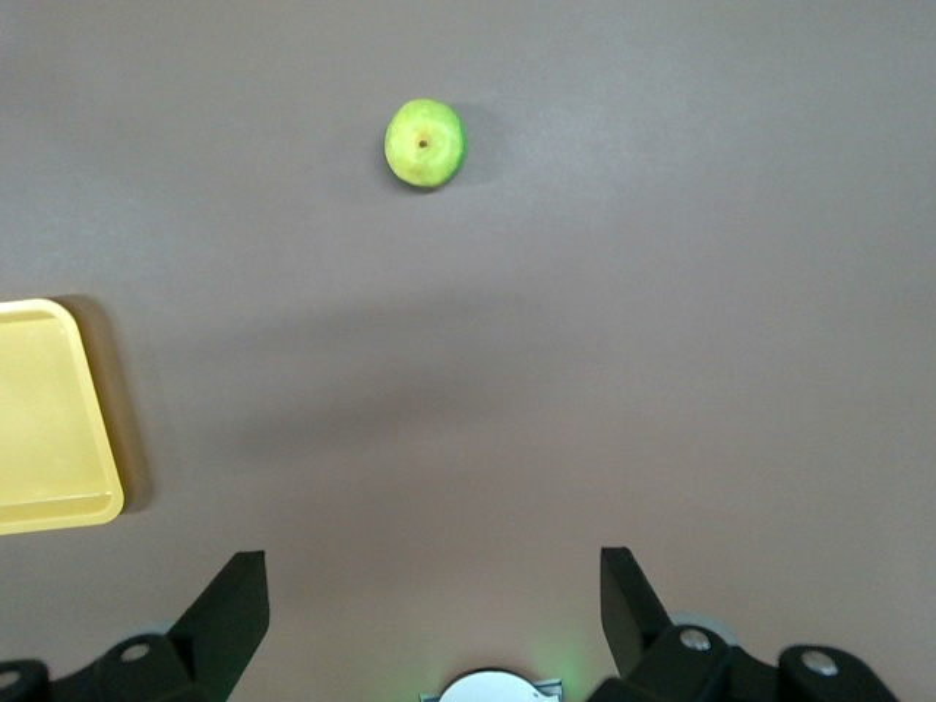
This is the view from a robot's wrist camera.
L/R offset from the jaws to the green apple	0.028 metres to the left
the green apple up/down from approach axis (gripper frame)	0.210 metres up
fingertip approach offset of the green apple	0.381 metres
